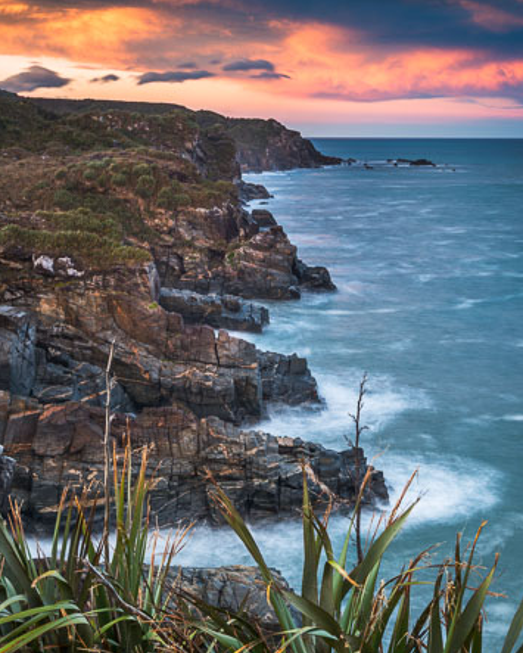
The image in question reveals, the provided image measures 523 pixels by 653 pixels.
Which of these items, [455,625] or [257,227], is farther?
[257,227]

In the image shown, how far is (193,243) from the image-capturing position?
40.4 meters

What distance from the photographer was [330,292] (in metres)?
43.2

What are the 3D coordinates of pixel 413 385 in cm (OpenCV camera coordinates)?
(669, 257, 2877)

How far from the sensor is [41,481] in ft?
52.0

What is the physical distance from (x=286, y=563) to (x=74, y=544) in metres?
14.1

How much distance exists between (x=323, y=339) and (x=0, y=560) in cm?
3072

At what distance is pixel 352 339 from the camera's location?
1345 inches

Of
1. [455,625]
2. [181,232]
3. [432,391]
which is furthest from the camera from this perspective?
[181,232]

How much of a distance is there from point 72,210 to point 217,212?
10973 millimetres

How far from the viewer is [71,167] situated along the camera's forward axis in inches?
1698

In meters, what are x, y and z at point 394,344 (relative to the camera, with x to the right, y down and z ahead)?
(6.95, 0.89, 34.02)

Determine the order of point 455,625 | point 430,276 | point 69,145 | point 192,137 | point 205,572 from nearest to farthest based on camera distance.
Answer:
1. point 455,625
2. point 205,572
3. point 430,276
4. point 69,145
5. point 192,137

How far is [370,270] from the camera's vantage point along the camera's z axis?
51260 mm

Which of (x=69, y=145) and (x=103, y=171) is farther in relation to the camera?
(x=69, y=145)

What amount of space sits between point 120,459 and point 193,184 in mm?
34747

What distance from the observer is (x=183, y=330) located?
2400 cm

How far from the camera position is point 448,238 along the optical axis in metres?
68.2

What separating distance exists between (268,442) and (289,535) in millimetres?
2483

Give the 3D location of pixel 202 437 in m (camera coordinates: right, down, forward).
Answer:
(-1.64, 3.03, 17.76)

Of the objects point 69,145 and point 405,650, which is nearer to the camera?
point 405,650

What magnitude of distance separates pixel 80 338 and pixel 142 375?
322cm

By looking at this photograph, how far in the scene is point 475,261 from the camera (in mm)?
55759
